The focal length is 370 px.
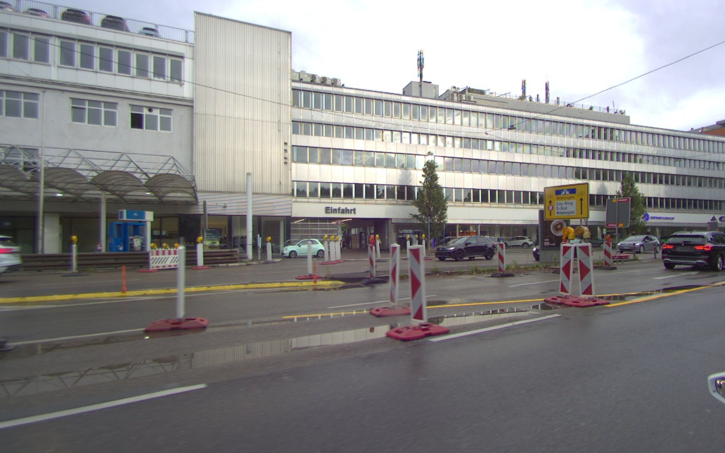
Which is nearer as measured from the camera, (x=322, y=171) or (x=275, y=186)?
(x=275, y=186)

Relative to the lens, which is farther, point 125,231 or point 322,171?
point 322,171

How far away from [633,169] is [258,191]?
54931 millimetres

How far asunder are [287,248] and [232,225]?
26.7ft

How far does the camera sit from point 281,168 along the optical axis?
3249cm

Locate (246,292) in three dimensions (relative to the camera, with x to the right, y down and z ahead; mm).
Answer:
(-3367, 1848, 10848)

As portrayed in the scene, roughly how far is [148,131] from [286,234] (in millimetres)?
13061

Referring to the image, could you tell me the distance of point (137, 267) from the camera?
17397 mm

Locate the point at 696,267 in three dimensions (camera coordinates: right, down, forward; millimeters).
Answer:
(13573, 1613, 15055)

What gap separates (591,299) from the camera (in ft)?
25.3

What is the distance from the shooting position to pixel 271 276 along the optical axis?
495 inches

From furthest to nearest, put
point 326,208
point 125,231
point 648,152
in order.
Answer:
point 648,152
point 326,208
point 125,231

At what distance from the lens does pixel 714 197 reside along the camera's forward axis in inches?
2391

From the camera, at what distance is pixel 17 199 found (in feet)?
84.4

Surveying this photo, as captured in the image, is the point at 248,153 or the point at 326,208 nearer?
the point at 248,153

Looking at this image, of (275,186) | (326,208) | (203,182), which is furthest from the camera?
(326,208)

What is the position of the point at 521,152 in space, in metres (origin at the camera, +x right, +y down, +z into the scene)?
(20.36, -9.11, 47.73)

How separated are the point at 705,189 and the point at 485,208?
4190 centimetres

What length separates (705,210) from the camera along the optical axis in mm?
58891

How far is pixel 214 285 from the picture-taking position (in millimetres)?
10540

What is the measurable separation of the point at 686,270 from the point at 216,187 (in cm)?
2957

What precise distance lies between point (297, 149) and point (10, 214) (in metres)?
25.1

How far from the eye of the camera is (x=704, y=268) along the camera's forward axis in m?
14.8
